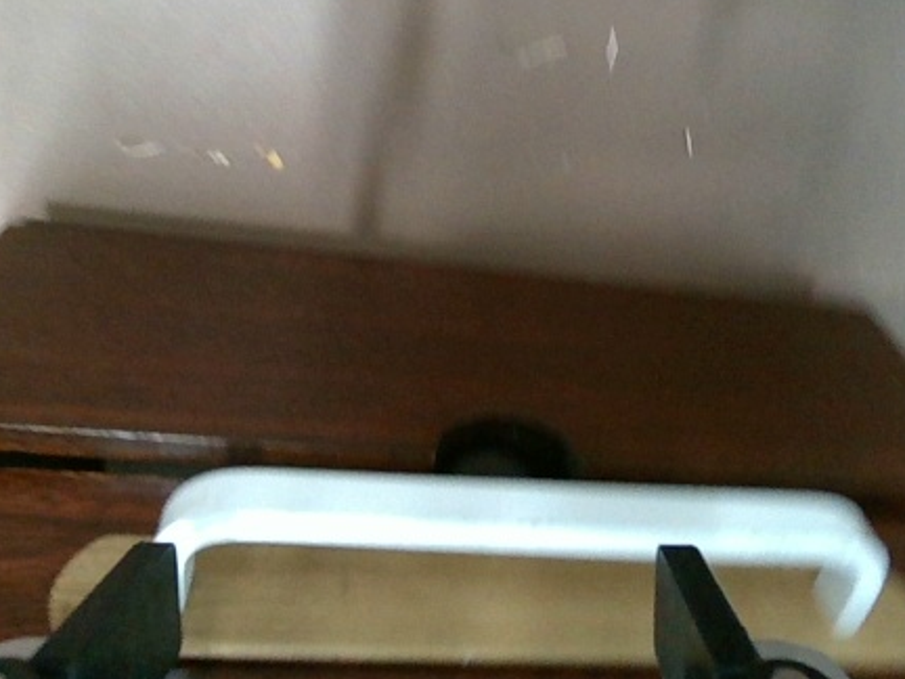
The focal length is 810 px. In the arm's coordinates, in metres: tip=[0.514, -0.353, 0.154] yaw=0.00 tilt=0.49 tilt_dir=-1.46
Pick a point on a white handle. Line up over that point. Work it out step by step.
White handle: at (417, 512)
Going straight down, the gripper lands at: (418, 547)
Gap right in the image ~ 0.001 m
Gap up in the image ~ 0.006 m
Image right, in the arm's axes = (cos(yaw), sin(yaw)) = (cos(0.00), sin(0.00)) = (1.000, 0.000)
Image up, in the arm's axes = (-sin(yaw), cos(yaw)) = (0.000, 1.000)
Move = gap right * image right + gap up * image up = 0.001 * (1.000, 0.000) + 0.006 * (0.000, 1.000) = (0.001, 0.006) m
New position = tip + move = (0.514, -0.353) + (0.001, 0.006) = (0.515, -0.347) m
Distance to move = sqrt(0.001**2 + 0.006**2) = 0.006 m
Lined up before moving (within 0.02 m)? 0.006 < 0.02, so yes
